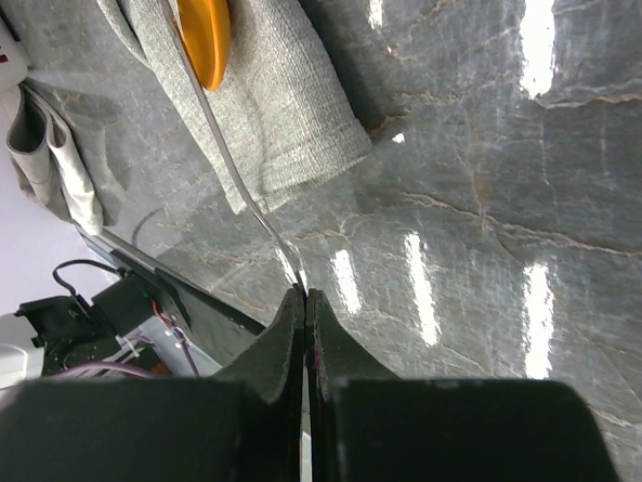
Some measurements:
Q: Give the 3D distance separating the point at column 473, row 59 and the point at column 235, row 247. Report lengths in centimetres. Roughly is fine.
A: 21 centimetres.
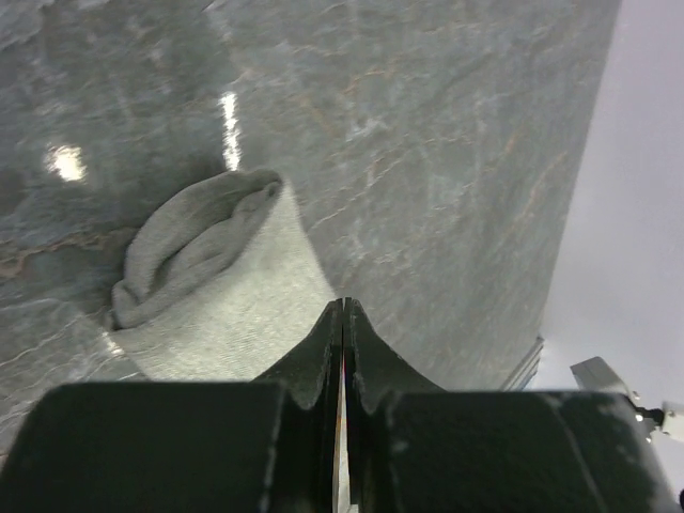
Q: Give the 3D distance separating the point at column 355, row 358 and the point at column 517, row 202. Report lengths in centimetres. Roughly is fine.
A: 39 centimetres.
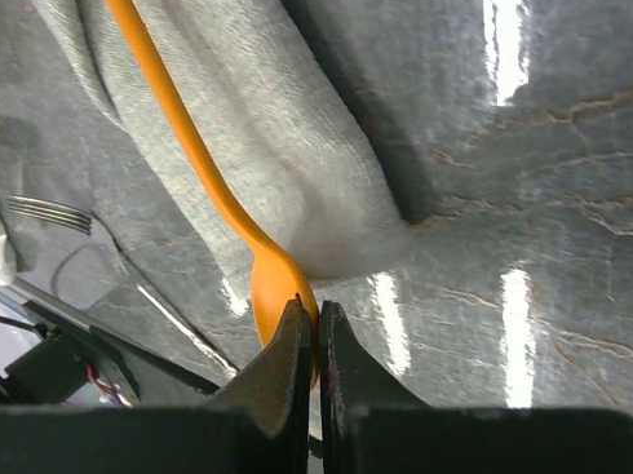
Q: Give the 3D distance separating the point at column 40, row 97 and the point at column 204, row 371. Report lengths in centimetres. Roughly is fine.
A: 20 centimetres.
